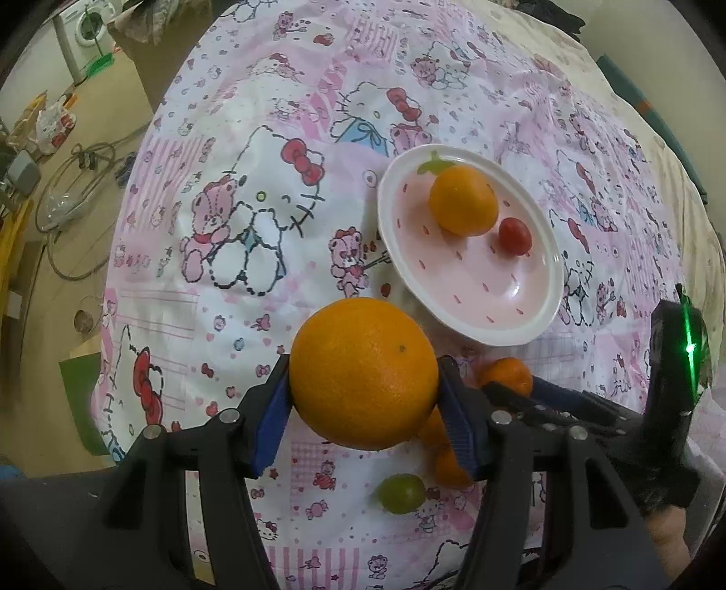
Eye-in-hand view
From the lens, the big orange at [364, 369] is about 9.0 centimeters away.
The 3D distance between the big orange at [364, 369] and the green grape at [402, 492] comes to 11.7 centimeters.
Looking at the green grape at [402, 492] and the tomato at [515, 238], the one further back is the tomato.
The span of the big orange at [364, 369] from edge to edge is 5.5 centimeters.
